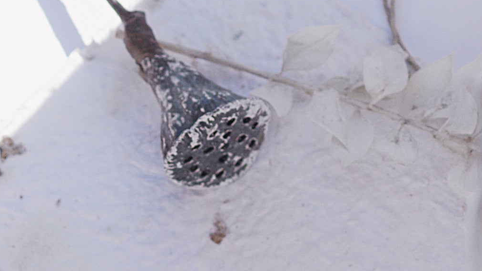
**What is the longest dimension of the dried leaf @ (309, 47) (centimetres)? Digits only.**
1.5

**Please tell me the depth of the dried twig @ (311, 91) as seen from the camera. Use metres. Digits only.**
0.290

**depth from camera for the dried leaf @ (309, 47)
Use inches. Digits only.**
11.2

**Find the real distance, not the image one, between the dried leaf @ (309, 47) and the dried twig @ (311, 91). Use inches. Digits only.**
0.4

